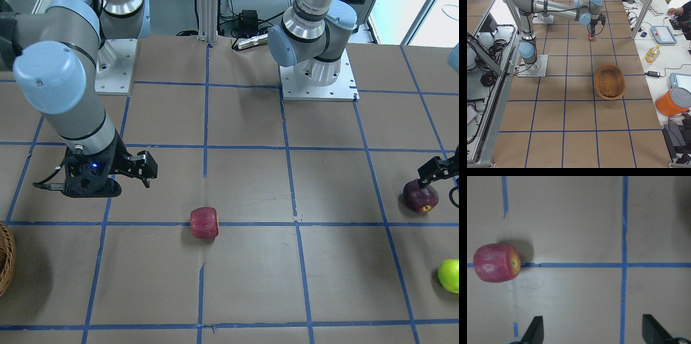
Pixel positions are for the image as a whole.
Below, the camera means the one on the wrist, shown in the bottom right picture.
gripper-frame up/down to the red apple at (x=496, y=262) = Up: 3.9 centimetres.
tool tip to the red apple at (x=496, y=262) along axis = 13.0 centimetres.
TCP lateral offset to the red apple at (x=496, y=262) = Left: 15.8 centimetres.
